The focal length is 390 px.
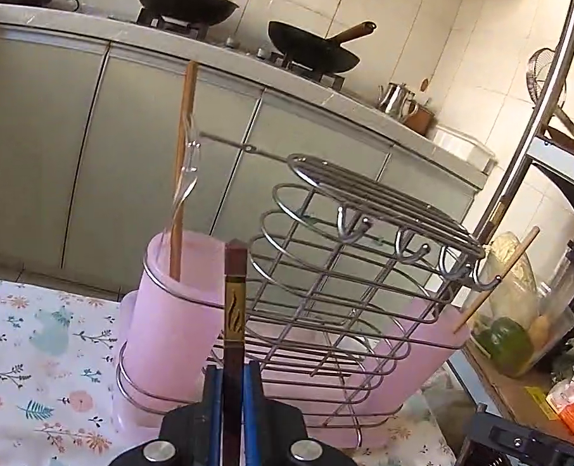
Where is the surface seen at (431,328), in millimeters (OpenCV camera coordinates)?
(116, 72, 288)

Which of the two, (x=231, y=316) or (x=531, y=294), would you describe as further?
(x=531, y=294)

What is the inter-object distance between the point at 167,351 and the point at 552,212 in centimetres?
106.5

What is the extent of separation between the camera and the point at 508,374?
1.908 feet

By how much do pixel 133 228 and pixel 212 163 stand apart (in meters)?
0.278

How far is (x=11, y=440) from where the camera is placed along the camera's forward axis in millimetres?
199

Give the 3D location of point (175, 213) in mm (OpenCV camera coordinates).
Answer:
(-65, -12, 225)

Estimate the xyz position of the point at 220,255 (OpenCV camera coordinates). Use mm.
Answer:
(-42, 14, 246)

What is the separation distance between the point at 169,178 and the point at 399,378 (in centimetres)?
80.3

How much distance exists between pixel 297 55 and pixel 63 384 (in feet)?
3.626

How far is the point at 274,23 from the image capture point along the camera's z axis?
1.092 m

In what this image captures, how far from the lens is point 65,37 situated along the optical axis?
729 mm

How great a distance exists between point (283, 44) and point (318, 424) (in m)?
1.096

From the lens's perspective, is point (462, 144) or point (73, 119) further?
point (462, 144)

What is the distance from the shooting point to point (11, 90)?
2.431 feet

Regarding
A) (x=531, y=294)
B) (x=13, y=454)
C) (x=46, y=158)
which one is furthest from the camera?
(x=46, y=158)

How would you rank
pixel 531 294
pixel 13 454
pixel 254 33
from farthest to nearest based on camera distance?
pixel 254 33 > pixel 531 294 > pixel 13 454

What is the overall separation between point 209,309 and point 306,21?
1.435 m

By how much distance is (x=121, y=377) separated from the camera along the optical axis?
10.00 inches

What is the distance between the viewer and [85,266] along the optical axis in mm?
1012

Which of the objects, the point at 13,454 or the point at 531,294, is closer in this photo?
the point at 13,454

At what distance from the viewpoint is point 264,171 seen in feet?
3.311

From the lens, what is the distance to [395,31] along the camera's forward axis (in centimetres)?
143.3
